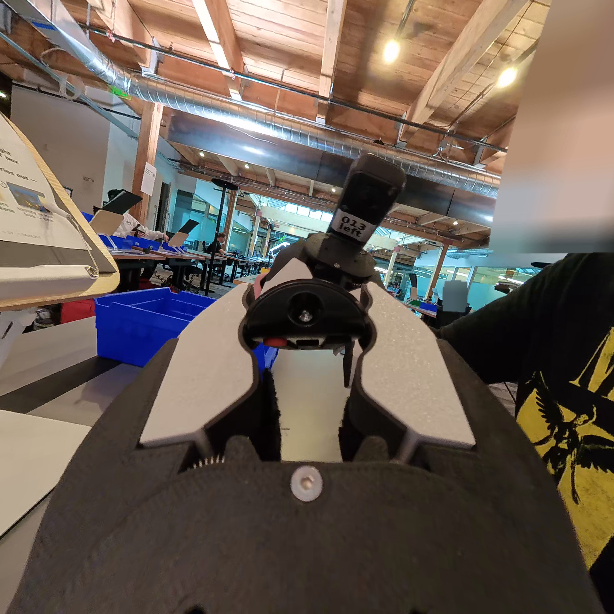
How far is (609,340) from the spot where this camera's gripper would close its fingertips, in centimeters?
32.6

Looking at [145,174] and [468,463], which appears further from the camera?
[145,174]

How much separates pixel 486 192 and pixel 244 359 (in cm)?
469.0

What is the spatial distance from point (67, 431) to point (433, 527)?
367mm

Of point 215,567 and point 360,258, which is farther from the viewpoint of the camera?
point 360,258

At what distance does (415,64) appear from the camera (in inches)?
109.91

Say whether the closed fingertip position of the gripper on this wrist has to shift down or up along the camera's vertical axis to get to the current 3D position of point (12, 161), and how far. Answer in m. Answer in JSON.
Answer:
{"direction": "up", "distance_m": 0.126}

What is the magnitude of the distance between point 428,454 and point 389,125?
15.182 feet

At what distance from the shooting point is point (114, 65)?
10.314 ft

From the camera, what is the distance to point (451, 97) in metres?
3.066

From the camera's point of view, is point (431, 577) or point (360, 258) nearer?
point (431, 577)

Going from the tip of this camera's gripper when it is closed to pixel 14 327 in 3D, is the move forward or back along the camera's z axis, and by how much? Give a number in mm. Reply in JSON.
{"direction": "forward", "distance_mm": 78}

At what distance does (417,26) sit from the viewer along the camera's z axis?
2412 mm

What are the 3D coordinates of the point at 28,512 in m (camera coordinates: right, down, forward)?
(-0.212, 0.156, 0.196)

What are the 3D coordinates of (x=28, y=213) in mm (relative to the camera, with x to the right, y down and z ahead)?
(-251, -85, 233)

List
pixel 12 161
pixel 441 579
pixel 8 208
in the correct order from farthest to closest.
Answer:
pixel 12 161
pixel 8 208
pixel 441 579

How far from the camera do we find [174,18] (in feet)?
9.855

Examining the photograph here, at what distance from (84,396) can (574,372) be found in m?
0.583

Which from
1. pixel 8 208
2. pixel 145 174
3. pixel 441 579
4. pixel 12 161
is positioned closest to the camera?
pixel 441 579

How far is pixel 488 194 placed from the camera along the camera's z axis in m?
3.677

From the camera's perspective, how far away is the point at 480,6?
2094mm

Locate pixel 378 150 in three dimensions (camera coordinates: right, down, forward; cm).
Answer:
(95.5, -210.1, 345.7)

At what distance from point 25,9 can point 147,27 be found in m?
1.321

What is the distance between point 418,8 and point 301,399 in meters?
3.459

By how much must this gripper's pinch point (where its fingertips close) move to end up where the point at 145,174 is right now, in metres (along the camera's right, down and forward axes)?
(-2.391, -1.950, 3.658)

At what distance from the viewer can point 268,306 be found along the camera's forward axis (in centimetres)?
9.0

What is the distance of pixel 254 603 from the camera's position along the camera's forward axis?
3.7cm
